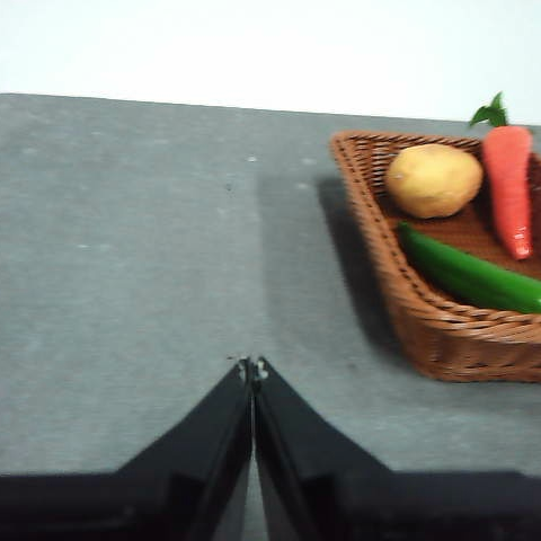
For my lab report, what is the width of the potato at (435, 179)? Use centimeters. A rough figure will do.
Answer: 8 cm
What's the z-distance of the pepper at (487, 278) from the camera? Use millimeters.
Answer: 325 mm
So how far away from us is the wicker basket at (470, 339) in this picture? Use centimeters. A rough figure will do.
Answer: 25 cm
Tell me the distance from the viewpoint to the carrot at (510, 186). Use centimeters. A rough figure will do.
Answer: 43 cm
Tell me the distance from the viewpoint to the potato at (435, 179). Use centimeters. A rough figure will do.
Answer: 41 cm
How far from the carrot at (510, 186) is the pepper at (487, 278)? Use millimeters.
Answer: 143 mm
